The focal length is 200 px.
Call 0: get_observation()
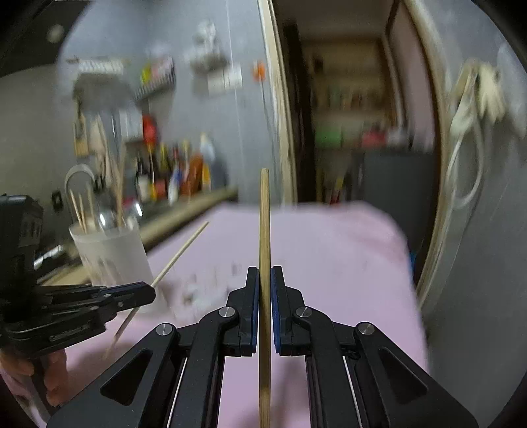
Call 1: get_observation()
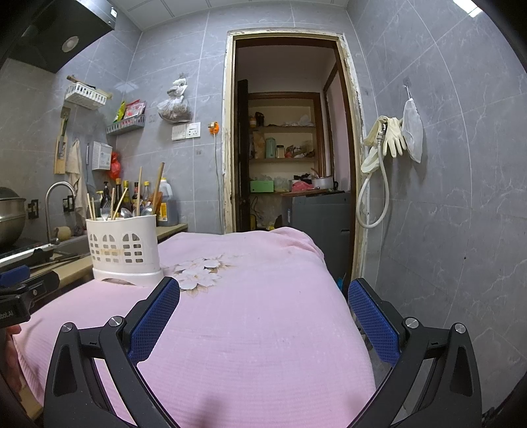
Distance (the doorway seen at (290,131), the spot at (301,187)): 74.5 centimeters
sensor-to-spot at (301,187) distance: 202.1 centimeters
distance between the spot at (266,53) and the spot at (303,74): 59.6 centimeters
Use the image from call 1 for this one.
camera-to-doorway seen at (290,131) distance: 221.7 centimeters
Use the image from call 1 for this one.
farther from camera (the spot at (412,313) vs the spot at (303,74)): The spot at (303,74)
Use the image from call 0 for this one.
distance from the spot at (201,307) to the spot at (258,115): 74.7 centimeters
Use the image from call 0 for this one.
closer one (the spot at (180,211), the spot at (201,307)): The spot at (201,307)
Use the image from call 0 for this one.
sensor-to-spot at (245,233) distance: 44.1 centimeters
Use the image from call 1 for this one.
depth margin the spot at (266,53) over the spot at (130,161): 48.4 centimeters
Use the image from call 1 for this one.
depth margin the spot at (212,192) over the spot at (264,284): 67.8 centimeters
